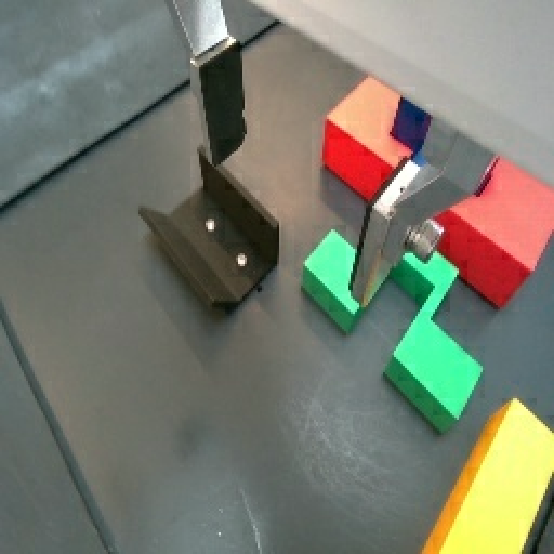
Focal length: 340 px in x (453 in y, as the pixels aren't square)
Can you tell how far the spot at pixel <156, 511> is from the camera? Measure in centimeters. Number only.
26.3
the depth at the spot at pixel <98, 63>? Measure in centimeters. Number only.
44.3
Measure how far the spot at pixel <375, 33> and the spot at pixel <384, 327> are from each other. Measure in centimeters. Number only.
29.0
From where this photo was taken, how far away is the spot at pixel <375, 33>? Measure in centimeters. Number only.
6.5
